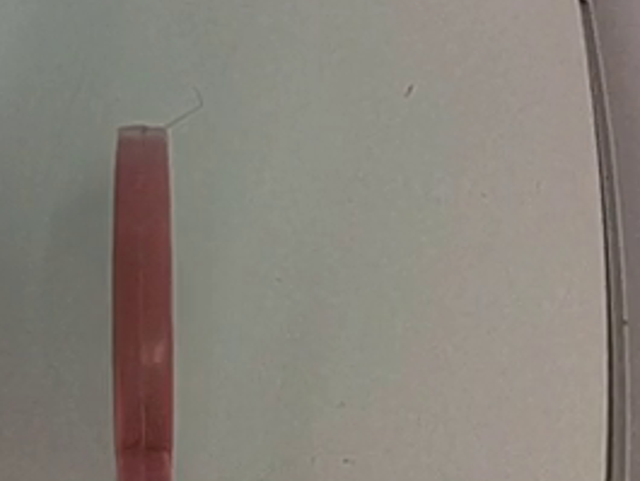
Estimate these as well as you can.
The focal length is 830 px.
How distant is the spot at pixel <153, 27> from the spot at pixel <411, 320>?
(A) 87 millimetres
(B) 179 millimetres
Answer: (B) 179 millimetres
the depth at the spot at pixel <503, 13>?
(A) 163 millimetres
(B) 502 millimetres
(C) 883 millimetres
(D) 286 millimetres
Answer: (B) 502 millimetres
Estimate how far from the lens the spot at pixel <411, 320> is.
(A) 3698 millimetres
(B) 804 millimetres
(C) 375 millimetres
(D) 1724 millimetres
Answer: (C) 375 millimetres
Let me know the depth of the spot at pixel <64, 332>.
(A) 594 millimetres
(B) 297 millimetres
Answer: (B) 297 millimetres
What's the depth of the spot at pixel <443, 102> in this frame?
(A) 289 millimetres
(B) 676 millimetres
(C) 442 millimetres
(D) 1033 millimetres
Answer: (C) 442 millimetres
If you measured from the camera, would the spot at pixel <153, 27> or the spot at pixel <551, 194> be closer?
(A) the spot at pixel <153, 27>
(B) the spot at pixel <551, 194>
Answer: (A) the spot at pixel <153, 27>
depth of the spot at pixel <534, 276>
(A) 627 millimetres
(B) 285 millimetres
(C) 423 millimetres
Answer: (C) 423 millimetres
